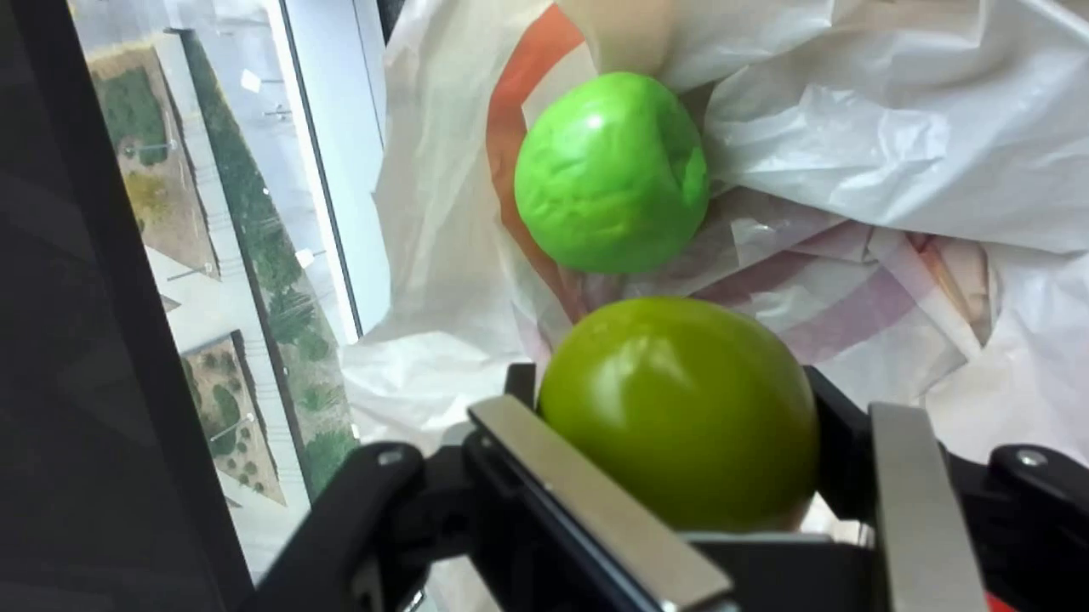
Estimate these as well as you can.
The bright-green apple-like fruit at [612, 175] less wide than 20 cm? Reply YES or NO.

YES

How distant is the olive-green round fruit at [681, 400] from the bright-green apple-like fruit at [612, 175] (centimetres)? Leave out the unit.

11.0

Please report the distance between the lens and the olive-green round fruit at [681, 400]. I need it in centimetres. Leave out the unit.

12.4

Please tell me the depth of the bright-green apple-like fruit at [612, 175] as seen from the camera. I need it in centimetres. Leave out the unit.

21.3

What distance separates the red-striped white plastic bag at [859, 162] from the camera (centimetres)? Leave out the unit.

22.9

